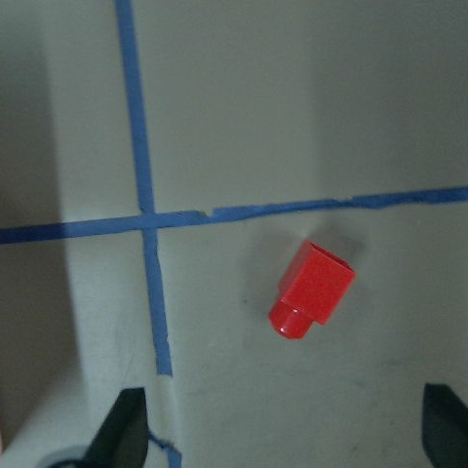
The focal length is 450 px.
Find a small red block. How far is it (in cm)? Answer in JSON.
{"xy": [317, 280], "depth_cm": 26.5}
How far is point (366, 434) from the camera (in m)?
0.31
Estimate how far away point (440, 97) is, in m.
0.28
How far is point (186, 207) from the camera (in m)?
0.29
